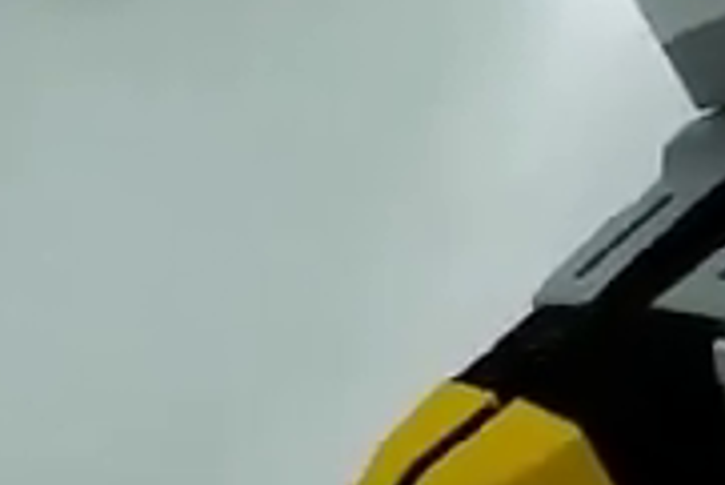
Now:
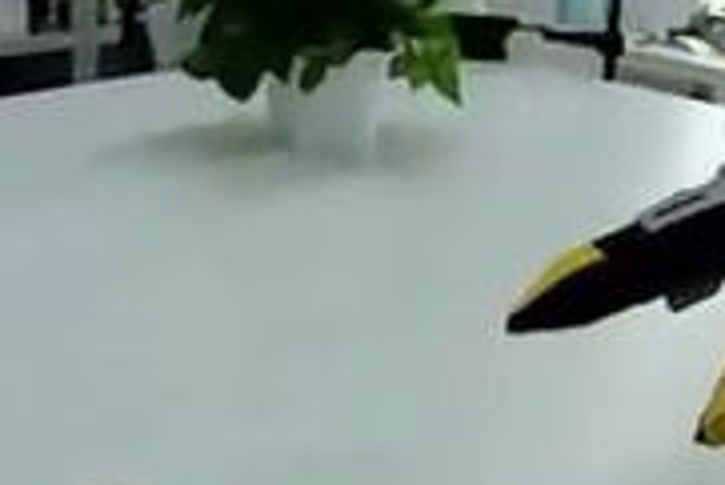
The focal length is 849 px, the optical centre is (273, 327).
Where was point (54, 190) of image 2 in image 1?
out of view
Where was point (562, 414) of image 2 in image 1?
out of view
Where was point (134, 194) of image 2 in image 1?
[1, 4]
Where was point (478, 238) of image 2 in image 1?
out of view
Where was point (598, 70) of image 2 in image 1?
out of view
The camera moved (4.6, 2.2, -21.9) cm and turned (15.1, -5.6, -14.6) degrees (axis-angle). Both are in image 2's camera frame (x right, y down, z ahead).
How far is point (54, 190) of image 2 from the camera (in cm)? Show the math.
In image 1: out of view, so can't triangulate
Depth: about 81.1 cm
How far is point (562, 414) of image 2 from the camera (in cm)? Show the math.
In image 1: out of view, so can't triangulate
Depth: about 45.7 cm
